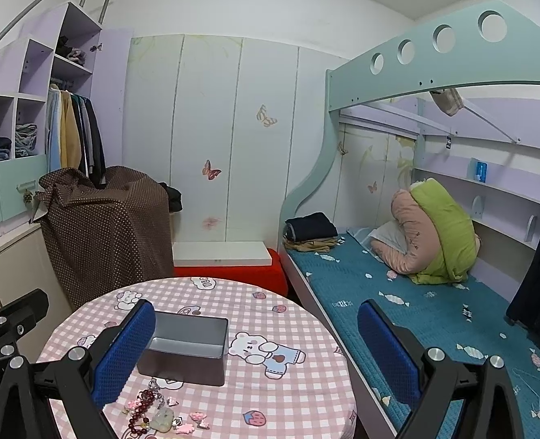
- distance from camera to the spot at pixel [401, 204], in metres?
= 1.43
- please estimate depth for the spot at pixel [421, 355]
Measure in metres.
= 0.07
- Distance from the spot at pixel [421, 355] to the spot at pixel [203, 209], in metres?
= 1.66
